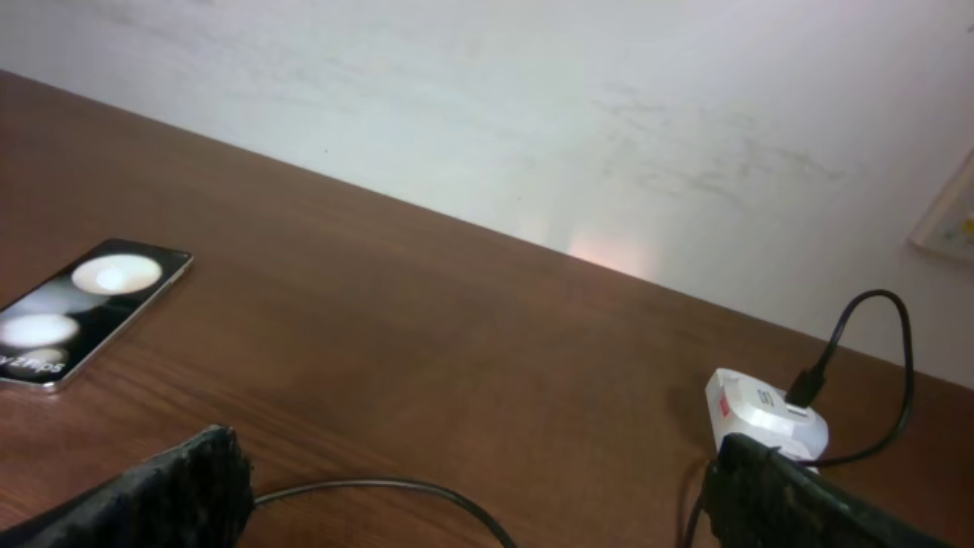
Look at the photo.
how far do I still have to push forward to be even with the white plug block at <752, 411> About 19.5 centimetres
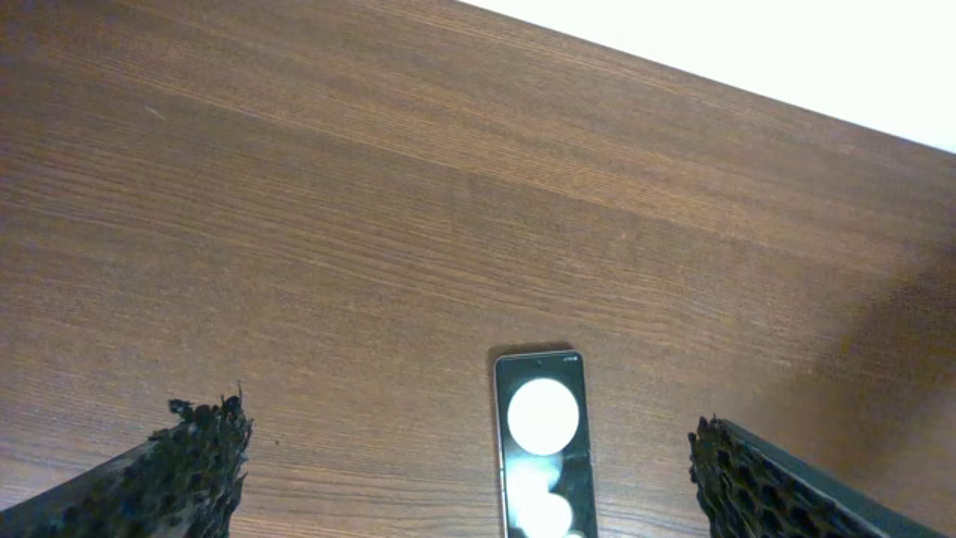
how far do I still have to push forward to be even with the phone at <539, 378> About 22.9 centimetres
